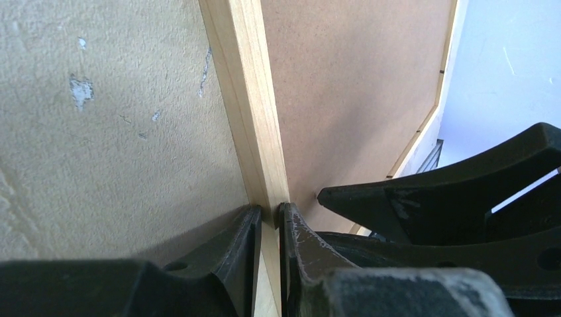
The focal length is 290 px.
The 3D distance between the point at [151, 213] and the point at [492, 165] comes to 0.15 meters.
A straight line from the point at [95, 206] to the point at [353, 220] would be 0.15 meters long.
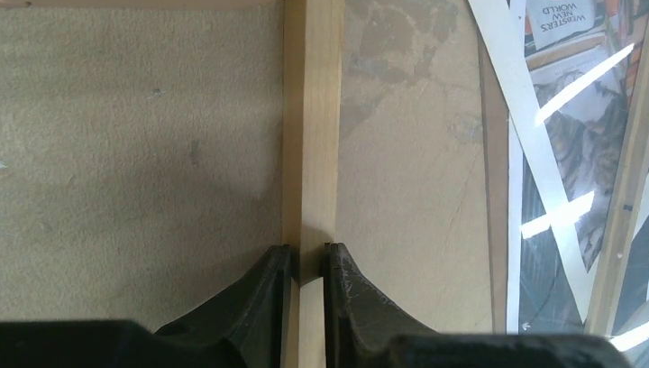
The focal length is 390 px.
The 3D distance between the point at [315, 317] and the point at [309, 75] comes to 0.09 meters.
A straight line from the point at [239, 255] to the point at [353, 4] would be 0.11 meters long.
